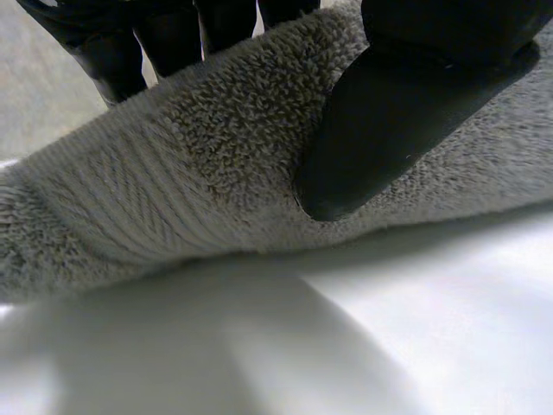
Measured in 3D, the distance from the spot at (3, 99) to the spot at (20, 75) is 4.5 cm.
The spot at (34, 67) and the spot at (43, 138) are 10.8 cm apart.
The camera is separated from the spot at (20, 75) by 51.3 cm.
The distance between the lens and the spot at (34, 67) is 51.9 cm.
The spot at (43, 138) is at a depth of 55.0 cm.
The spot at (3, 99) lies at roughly 51.1 cm from the camera.
